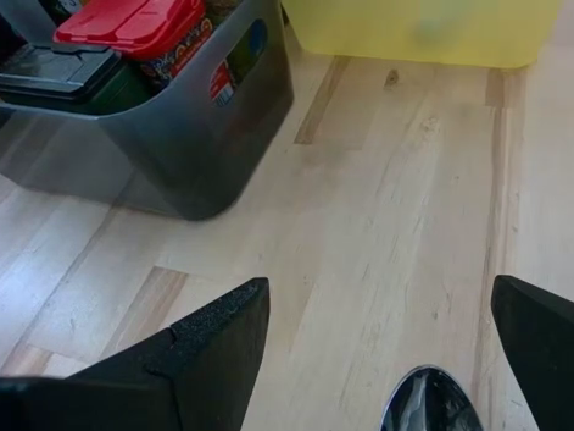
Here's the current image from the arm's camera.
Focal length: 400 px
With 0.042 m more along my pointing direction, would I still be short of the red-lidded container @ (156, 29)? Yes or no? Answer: yes
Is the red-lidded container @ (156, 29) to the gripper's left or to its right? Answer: I'd say left.
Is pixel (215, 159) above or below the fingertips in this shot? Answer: Pixel (215, 159) appears above the fingertips in the shot.
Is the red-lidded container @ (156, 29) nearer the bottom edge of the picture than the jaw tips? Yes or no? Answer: No.
